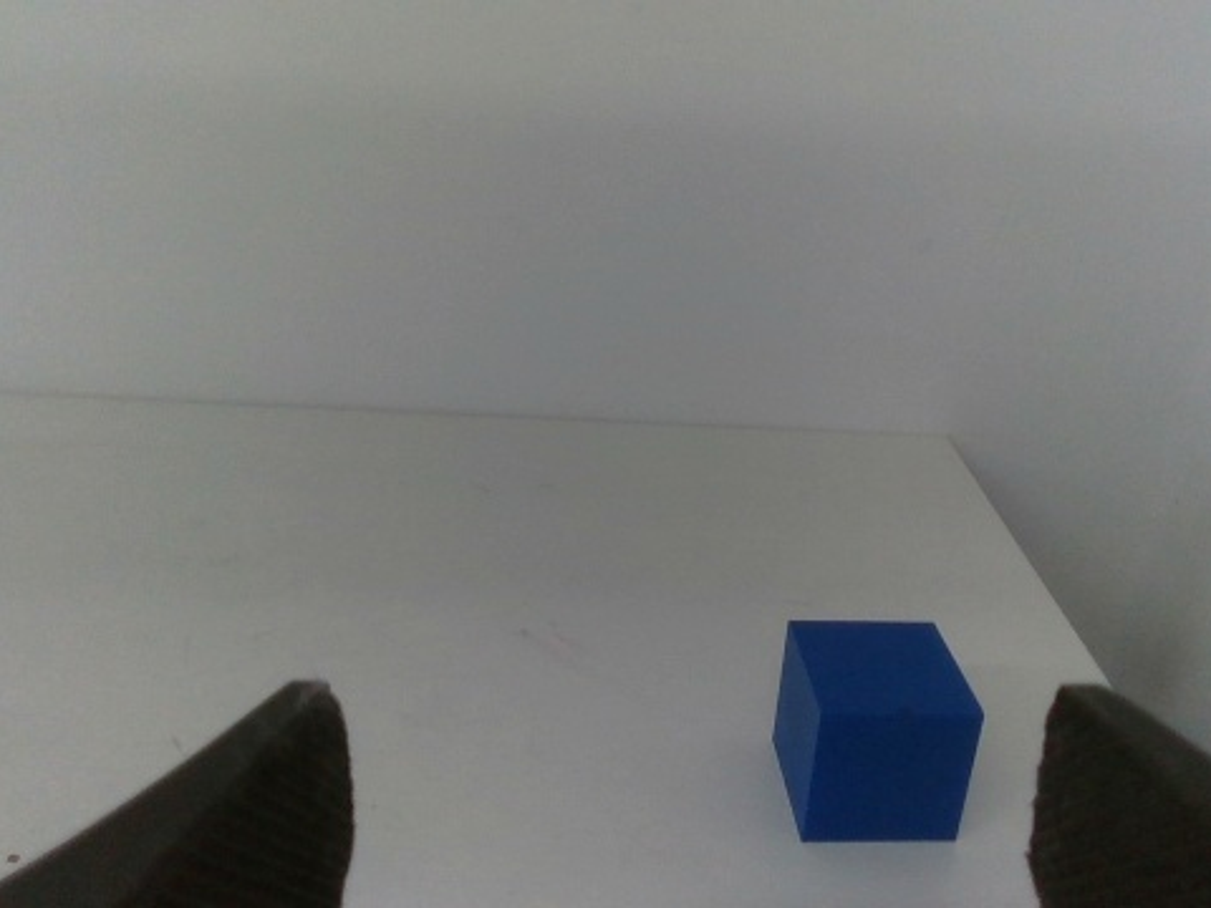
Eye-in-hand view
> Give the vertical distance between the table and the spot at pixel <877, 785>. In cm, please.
2.7 cm.
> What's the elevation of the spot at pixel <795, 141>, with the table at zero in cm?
16.3 cm.
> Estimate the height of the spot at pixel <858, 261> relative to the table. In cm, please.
10.1 cm.
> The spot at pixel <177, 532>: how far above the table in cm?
0.0 cm.
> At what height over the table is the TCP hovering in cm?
17.6 cm.
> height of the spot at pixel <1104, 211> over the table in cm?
13.5 cm.
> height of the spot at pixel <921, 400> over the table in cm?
2.3 cm.
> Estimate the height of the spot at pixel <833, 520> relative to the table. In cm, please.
0.0 cm.
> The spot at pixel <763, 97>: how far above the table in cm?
18.4 cm.
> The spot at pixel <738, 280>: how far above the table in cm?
8.8 cm.
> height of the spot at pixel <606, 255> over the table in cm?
9.8 cm.
